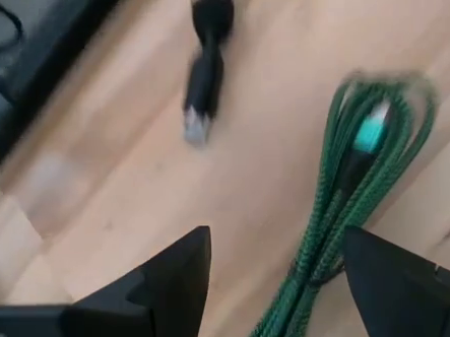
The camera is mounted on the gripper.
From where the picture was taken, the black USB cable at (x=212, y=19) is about 15 centimeters away.
